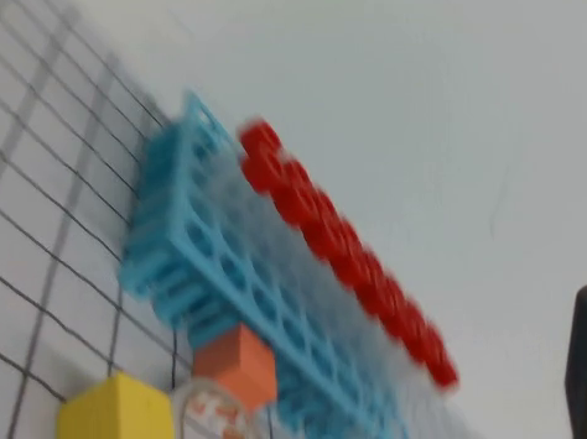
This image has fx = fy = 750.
Hey, which is nearer the camera, the yellow block @ [123, 408] or the orange block @ [238, 361]? Reply in plain English.
the yellow block
